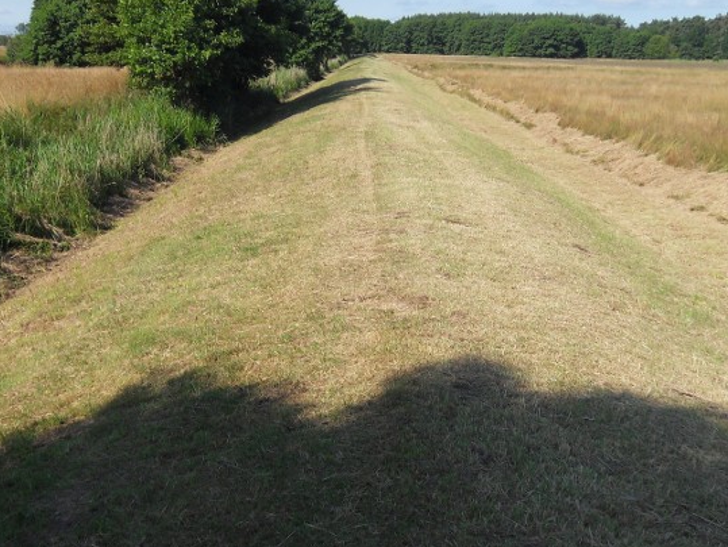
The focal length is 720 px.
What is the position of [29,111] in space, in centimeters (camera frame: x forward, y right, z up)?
(1346, -620, 300)

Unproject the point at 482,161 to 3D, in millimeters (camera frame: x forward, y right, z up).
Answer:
(14755, 2441, 2301)

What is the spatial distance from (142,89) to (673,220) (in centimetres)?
1354

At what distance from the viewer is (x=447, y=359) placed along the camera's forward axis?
5008mm

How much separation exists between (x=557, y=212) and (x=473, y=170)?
2.50 m

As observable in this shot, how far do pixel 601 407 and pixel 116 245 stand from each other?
7.36 meters

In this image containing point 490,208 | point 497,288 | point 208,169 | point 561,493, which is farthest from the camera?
point 208,169

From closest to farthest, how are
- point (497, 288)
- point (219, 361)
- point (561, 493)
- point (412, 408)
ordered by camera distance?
point (561, 493) → point (412, 408) → point (219, 361) → point (497, 288)

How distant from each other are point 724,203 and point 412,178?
560 cm

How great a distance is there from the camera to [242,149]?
57.0 feet

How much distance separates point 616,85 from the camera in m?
35.3

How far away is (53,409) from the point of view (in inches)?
198

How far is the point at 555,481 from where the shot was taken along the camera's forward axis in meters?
3.60

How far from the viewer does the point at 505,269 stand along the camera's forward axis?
7321 millimetres

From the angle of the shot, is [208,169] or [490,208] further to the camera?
[208,169]

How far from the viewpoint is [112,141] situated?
13.7 m

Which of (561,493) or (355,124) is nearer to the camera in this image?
(561,493)

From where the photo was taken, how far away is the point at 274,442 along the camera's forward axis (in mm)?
4128

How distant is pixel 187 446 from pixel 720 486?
2.91 m

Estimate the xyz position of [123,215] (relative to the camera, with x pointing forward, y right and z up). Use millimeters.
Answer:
(11805, -3911, 946)

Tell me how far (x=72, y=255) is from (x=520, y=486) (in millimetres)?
7736

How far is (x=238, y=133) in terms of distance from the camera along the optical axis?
2112cm

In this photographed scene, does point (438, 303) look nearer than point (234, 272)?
Yes
